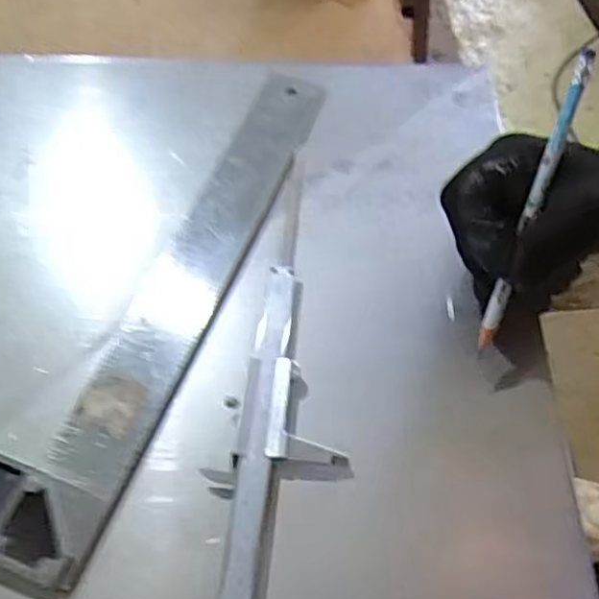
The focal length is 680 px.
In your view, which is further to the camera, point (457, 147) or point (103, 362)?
point (457, 147)

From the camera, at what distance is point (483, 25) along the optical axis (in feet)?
5.53

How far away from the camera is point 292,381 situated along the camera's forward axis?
0.37 meters

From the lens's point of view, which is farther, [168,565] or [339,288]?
[339,288]

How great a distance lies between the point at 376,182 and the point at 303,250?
0.234 ft

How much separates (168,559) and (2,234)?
226mm

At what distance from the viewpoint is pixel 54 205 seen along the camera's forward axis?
0.44 metres

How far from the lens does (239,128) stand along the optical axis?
0.47 m

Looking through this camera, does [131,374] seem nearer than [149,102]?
Yes

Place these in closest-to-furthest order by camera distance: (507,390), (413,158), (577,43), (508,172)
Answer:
(508,172) < (507,390) < (413,158) < (577,43)

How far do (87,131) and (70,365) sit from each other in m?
0.16

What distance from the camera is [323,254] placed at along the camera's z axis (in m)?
0.42

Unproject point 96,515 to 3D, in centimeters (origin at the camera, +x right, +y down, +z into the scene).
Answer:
(-10.0, 10.7, 34.9)

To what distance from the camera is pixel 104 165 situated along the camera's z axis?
447 mm

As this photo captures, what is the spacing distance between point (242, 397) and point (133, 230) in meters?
0.13

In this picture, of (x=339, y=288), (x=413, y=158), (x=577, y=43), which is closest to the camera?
(x=339, y=288)

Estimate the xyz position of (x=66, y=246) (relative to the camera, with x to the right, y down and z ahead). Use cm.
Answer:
(-14.4, -3.3, 42.7)

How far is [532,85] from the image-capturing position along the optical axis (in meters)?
1.59

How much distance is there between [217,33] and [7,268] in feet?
0.87

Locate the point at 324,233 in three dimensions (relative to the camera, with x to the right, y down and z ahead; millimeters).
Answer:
(16, -41, 425)

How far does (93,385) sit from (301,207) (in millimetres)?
164

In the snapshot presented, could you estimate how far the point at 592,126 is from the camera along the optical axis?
1563mm

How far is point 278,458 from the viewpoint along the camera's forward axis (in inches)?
13.87
